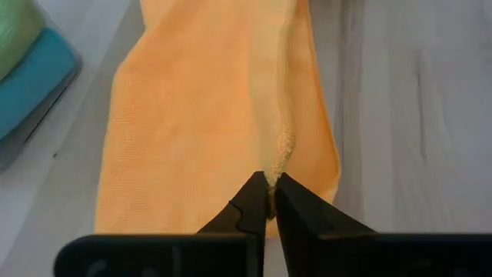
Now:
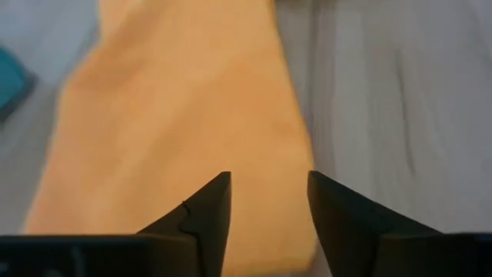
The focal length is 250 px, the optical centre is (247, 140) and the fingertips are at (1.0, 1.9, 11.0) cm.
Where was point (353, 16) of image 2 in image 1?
[379, 17]
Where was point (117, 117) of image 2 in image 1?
[164, 103]
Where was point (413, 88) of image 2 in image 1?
[429, 88]
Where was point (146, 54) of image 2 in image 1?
[187, 42]
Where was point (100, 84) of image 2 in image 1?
[145, 69]
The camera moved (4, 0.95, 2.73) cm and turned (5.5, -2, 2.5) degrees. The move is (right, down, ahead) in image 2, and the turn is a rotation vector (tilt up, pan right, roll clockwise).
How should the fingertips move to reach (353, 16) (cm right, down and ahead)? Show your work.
Same point in image 1: (379, 17)
Lens distortion: small
Corrected for the turn = (379, 17) rotated by (-5.5, 2, -2.5) degrees = (380, 38)
Disparity in x = 380 - 353 = 27 px
Pixels from centre = 380 - 247 = 133 px
Depth = (focal length * move right - pixels from centre * move ahead) / disparity = (250 * 4 - 133 * 2.73) / 27 = (1000 - 363.09) / 27 = 636.91 / 27 = 23.6 cm
Right of the camera = (x - centre x) * depth / focal length = (353 - 247) * 23.6 / 250 = 10.0 cm
Down from the camera = (y - centre y) * depth / focal length = (16 - 140) * 23.6 / 250 = -11.7 cm
From the fingertips = (right, down, depth) - fingertips = (10.0, -11.7, 23.6) - (1.0, 1.9, 11.0) = (9.0, -13.6, 12.6) cm
If I closed now, would that point be between the fingertips? no
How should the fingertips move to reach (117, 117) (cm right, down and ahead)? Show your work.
Same point in image 1: (164, 103)
Lens distortion: small
Corrected for the turn = (164, 103) rotated by (-5.5, 2, -2.5) degrees = (173, 131)
Disparity in x = 173 - 117 = 56 px
Pixels from centre = 173 - 247 = -74 px
Depth = (focal length * move right - pixels from centre * move ahead) / disparity = (250 * 4 - (-74) * 2.73) / 56 = (1000 - (-202.02)) / 56 = 1202.02 / 56 = 21.5 cm
Right of the camera: about -11.4 cm
Down from the camera: about -2.0 cm
From the fingertips = (right, down, depth) - fingertips = (-11.4, -2.0, 21.5) - (1.0, 1.9, 11.0) = (-12.4, -3.9, 10.5) cm
If I closed now, would that point be between the fingertips? no
